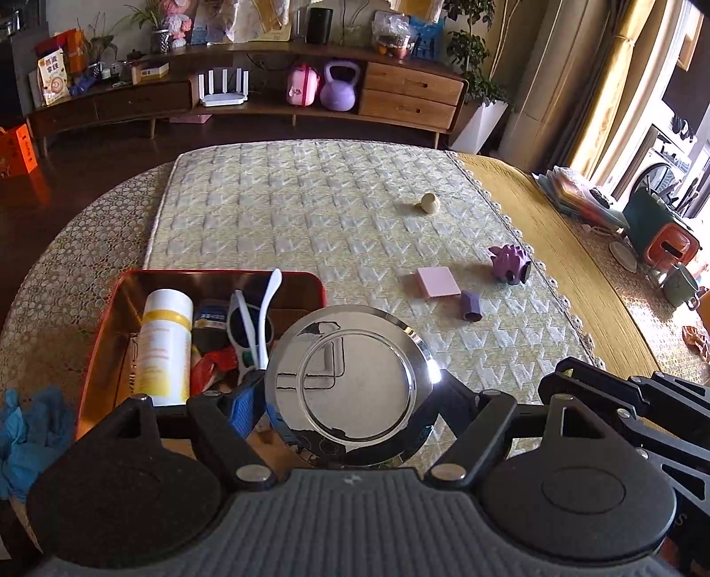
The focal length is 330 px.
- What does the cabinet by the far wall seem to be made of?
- It seems to be made of wood.
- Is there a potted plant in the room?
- Yes, more than one.
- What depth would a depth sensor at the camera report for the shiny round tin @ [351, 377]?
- 12 cm.
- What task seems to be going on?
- The gripper seems to be moving a shiny round metal object at the edge of a box of items.
